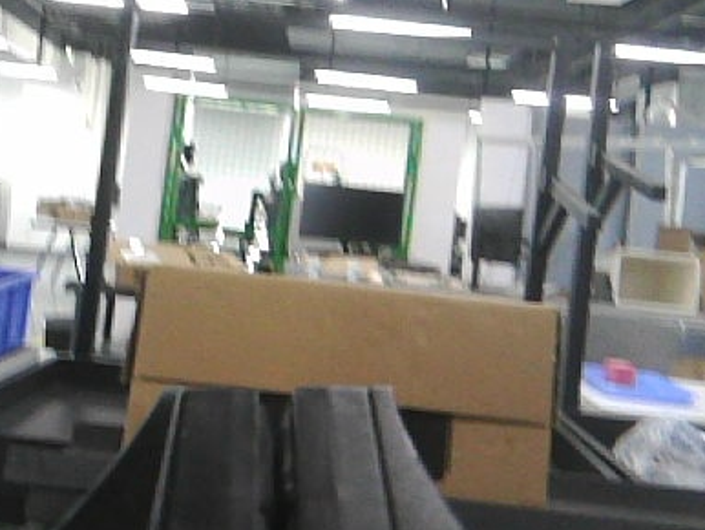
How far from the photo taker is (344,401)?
10.1 centimetres

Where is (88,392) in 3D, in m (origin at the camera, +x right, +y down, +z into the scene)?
(-0.501, 0.242, 1.706)

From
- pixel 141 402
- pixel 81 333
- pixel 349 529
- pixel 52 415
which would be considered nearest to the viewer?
pixel 349 529

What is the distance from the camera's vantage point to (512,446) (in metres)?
1.022

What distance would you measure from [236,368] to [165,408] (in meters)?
0.900

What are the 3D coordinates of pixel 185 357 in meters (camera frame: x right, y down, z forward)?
(-0.182, 0.101, 0.982)

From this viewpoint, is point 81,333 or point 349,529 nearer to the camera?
point 349,529

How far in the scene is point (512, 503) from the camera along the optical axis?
1.010 metres

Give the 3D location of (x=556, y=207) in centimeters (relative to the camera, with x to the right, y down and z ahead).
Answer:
(41.9, -12.2, 193.0)

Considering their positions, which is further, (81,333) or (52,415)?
(81,333)

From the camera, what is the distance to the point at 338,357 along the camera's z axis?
99.7 cm

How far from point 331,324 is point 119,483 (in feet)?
2.987

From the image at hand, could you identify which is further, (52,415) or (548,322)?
(52,415)

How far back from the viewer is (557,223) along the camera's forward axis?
1.889m

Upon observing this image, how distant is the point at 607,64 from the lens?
2153mm

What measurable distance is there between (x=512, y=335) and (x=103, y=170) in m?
1.169

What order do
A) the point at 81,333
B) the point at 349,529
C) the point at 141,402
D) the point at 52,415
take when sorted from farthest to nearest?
1. the point at 81,333
2. the point at 52,415
3. the point at 141,402
4. the point at 349,529

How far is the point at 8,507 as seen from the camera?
1377 mm

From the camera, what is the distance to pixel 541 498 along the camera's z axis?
1.027 m

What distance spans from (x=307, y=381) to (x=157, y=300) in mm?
185

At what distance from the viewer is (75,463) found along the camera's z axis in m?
0.948

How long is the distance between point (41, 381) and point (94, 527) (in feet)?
5.644
